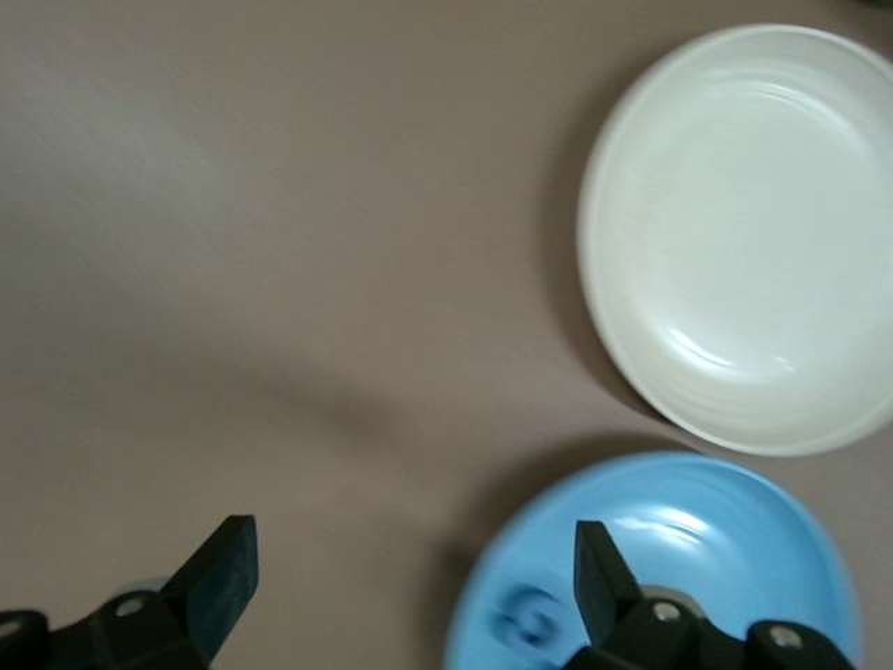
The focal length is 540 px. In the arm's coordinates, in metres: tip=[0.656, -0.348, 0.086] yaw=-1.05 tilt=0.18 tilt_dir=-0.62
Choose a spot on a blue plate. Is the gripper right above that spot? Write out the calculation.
Blue plate: pixel (702, 526)
Going straight down, the gripper lands at: (397, 471)
Offset right in the picture ≈ 0.155 m
Offset up in the picture ≈ -0.038 m
Picture right, in the arm's axes = (cos(yaw), sin(yaw)) = (cos(-1.05), sin(-1.05)) = (0.498, -0.867)
Picture up, in the arm's axes = (-sin(yaw), cos(yaw)) = (0.867, 0.498)
Move = offset right × picture right + offset up × picture up = 0.155 × (0.498, -0.867) + (-0.038) × (0.867, 0.498) = (0.044, -0.153) m
Goal = tip + move = (0.656, -0.348) + (0.044, -0.153) = (0.700, -0.501) m
Distance to move = √(0.044² + (-0.153)²) = 0.159 m
Lined up (within 0.02 m)? 0.159 ≥ 0.02, so no
